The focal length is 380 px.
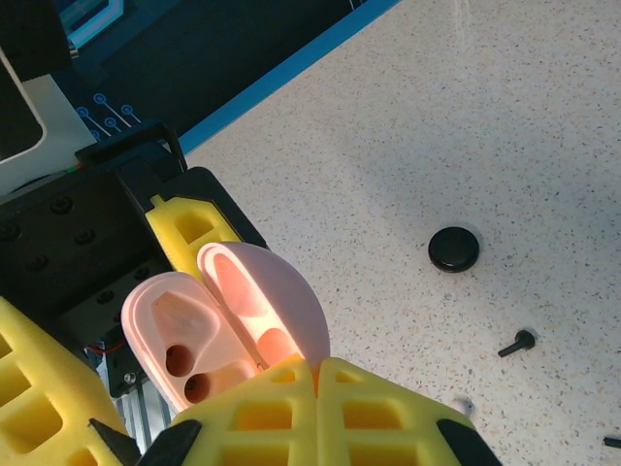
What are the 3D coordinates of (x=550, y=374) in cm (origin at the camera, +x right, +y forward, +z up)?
(19.9, 31.4, -11.5)

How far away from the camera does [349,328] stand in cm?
40.0

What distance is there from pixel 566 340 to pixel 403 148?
279 mm

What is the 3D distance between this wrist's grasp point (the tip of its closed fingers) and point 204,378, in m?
0.033

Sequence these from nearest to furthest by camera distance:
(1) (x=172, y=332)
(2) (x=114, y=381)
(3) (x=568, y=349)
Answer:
(1) (x=172, y=332), (3) (x=568, y=349), (2) (x=114, y=381)

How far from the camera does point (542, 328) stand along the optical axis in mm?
331

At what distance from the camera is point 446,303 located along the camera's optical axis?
37.3 cm

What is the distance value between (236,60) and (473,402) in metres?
0.628

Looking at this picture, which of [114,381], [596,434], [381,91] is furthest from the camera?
[381,91]

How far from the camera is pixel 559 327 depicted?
0.327 metres

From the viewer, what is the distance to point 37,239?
0.123 meters

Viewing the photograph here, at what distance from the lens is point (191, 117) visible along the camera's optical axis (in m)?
0.702

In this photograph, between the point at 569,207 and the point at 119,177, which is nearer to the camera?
the point at 119,177

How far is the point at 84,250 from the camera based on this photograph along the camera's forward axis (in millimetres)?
134

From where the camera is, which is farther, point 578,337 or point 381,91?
point 381,91

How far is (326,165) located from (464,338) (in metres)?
0.284

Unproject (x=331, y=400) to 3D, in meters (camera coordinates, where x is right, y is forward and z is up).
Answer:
(0.004, 0.069, -0.030)

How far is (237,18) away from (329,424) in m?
0.689

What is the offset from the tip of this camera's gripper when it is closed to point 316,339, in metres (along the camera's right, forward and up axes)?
(0.000, -0.001, 0.010)

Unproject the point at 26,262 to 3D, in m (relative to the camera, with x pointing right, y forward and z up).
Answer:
(-0.093, 0.123, -0.008)

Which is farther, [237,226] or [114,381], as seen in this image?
[114,381]

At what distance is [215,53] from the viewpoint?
64.2cm

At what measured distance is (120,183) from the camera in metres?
0.134

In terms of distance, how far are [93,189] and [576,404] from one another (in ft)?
1.192

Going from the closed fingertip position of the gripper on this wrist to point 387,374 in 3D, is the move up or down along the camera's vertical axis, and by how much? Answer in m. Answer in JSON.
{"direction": "down", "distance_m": 0.097}

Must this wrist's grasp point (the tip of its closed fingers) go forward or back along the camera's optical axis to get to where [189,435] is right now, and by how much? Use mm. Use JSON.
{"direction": "back", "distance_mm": 34}

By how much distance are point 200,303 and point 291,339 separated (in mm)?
31
